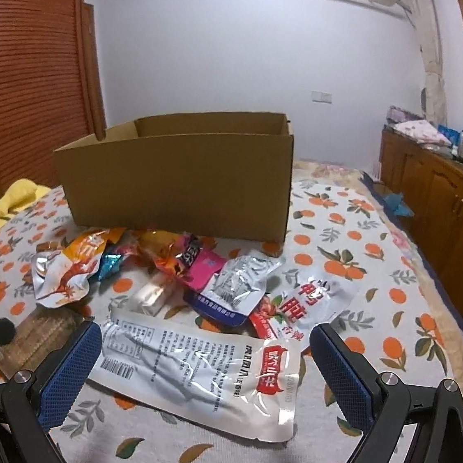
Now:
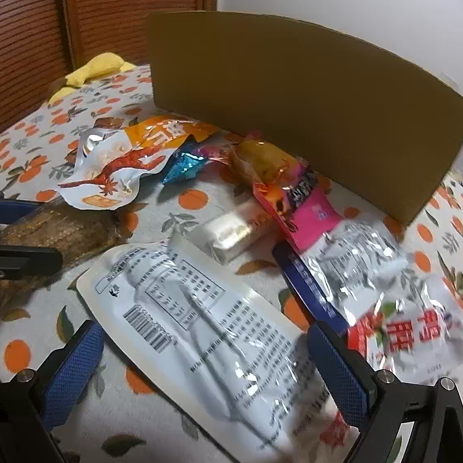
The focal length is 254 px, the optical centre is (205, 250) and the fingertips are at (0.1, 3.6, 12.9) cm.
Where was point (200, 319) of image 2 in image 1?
[144, 349]
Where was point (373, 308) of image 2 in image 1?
[264, 302]
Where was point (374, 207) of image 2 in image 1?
[252, 241]
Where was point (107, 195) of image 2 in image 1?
[70, 297]
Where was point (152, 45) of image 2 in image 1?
[61, 177]
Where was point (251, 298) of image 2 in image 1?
[175, 327]
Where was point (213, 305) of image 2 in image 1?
[151, 340]
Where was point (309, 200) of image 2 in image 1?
[198, 258]
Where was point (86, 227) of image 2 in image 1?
[64, 321]
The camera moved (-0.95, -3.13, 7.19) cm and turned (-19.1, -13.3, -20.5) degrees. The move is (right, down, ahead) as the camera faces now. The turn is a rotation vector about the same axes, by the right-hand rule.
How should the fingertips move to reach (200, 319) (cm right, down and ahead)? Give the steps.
Same point in image 1: (144, 349)
Lens distortion: small
Corrected for the turn = (144, 349) rotated by (19.1, 13.3, 20.5) degrees = (192, 245)
Disparity in y = 245 - 319 = -74 px
Pixels from centre = 245 - 250 = -5 px
Depth = (focal length × move down - pixels from centre × move ahead) / disparity = (254 × (-3.13) - (-5) × 7.19) / (-74) = (-795.02 - (-35.95)) / (-74) = -759.07 / (-74) = 10.3 cm
Right of the camera = (x - centre x) × depth / focal length = (200 - 205) × 10.3 / 254 = -0.2 cm
Down from the camera = (y - centre y) × depth / focal length = (319 - 250) × 10.3 / 254 = 2.8 cm
From the fingertips = (right, down, depth) - fingertips = (-0.2, 2.8, 10.3) - (0.1, 3.6, 12.9) = (-0.3, -0.8, -2.6) cm
Between the fingers? maybe
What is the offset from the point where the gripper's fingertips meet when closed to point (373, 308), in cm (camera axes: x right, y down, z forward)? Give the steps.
Same point in image 1: (264, 302)
Lens distortion: too large to triangulate
Depth by eye ≈ 11.5 cm
Right of the camera ≈ 9.3 cm
Down from the camera ≈ 3.2 cm
From the fingertips = (right, down, depth) - fingertips = (9.3, 3.2, 11.5) - (0.1, 3.6, 12.9) = (9.2, -0.4, -1.4) cm
Between the fingers? no
